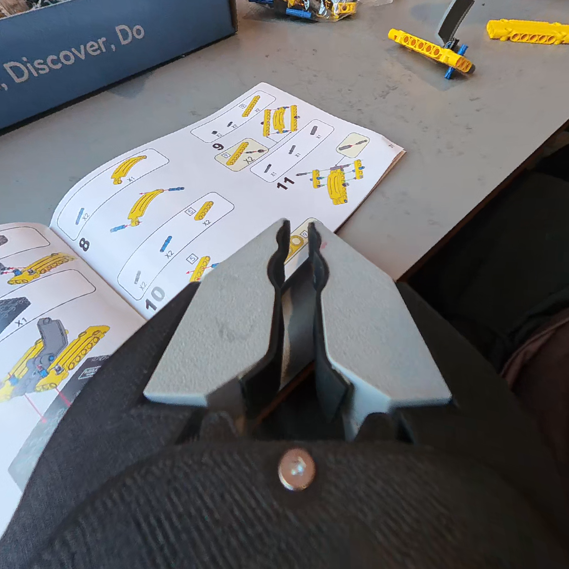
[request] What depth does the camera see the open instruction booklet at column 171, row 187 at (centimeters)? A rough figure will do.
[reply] I'd say 17 cm.
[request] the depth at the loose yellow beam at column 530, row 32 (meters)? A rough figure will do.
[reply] About 0.25 m from the camera.
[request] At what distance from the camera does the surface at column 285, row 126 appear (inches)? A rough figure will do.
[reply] It's about 8 in away.
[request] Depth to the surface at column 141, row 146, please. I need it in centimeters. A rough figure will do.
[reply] The surface at column 141, row 146 sits about 19 cm away.
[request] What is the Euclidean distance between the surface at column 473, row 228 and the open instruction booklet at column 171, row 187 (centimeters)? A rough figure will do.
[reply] That's roughly 27 cm.
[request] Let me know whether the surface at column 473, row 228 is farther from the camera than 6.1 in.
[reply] Yes
